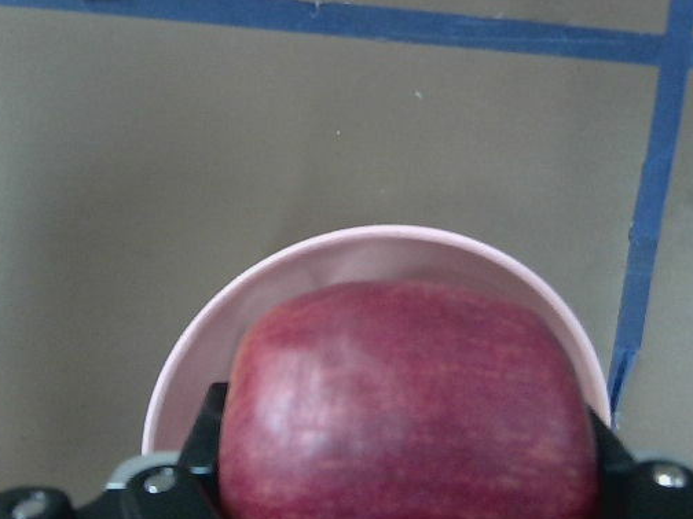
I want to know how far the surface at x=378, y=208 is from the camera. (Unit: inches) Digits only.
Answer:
8.3
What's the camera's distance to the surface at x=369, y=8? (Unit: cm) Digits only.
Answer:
19.9
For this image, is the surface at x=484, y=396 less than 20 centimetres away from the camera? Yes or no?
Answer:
Yes.
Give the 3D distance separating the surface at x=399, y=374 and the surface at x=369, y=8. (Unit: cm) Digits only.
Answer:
12.9
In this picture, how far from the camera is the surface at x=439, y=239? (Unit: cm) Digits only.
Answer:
17.2
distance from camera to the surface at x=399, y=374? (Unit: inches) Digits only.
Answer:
4.5
